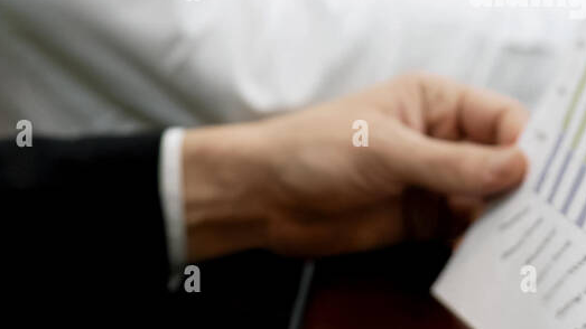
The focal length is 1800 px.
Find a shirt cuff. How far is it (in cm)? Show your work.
Position in the image: (174, 200)
Opposite edges: (169, 128), (174, 285)
Size in pixels = √((174 - 169)² + (285 - 128)²) = 157 px
Real size ≈ 7.5 cm
Depth = focal length · real size / size in pixels = 1800 · 7.5 / 157 = 86.0 cm
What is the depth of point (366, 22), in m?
0.980
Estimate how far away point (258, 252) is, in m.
0.893
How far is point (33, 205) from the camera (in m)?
0.844
